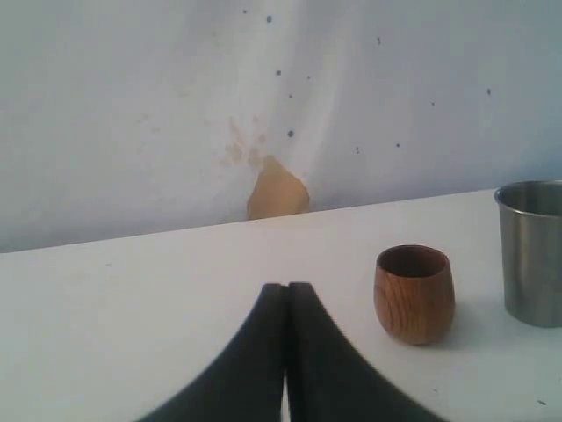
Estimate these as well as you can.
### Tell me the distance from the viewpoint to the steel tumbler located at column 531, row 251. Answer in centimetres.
around 39.6 centimetres

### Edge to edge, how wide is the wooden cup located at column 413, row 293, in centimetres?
around 7.2 centimetres

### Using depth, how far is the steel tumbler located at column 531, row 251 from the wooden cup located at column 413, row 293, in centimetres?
around 11.5 centimetres

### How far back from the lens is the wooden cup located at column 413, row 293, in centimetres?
around 38.7 centimetres

